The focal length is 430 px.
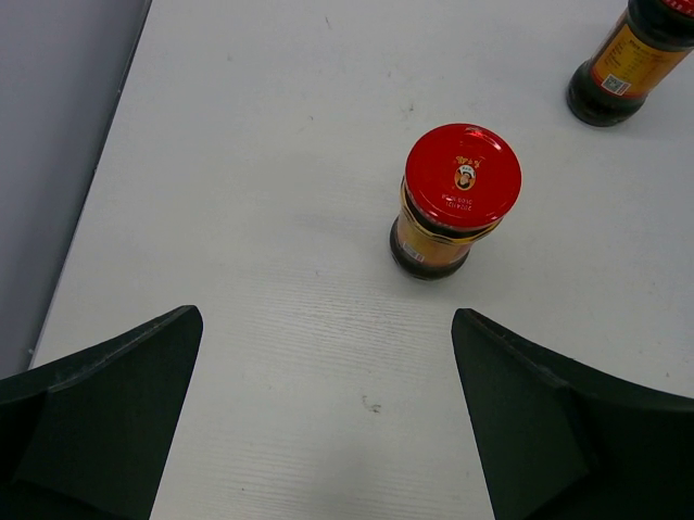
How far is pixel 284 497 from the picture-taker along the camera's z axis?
12.20 inches

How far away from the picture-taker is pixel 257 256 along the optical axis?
14.35 inches

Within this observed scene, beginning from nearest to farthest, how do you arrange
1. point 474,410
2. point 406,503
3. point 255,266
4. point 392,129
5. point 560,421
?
point 560,421, point 474,410, point 406,503, point 255,266, point 392,129

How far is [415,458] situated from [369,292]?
0.435ft

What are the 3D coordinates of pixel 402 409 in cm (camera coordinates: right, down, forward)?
(4.3, 11.6, 32.7)

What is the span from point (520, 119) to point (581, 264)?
145 millimetres

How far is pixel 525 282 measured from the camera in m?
0.354

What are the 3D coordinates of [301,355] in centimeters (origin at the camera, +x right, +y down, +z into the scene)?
(-3.7, 7.7, 34.0)

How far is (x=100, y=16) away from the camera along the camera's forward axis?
43.4 centimetres

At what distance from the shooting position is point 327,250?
36.5 cm

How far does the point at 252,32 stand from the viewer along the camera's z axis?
0.434 meters

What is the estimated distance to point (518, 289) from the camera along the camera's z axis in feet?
1.156

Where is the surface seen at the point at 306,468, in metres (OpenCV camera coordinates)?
(-0.030, 0.158, 0.316)

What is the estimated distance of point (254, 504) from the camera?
0.309 m

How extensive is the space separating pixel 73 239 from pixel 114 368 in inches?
13.87

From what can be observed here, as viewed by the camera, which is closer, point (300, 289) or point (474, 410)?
point (474, 410)

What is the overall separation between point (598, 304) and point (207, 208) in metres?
0.343

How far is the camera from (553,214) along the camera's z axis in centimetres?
37.1

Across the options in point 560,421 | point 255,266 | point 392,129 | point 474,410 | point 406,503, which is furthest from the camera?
point 392,129

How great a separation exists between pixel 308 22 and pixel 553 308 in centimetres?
36.3

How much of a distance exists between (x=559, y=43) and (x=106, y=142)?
45.3 centimetres

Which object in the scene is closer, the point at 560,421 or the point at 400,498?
the point at 560,421

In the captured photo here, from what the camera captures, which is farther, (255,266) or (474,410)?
(255,266)
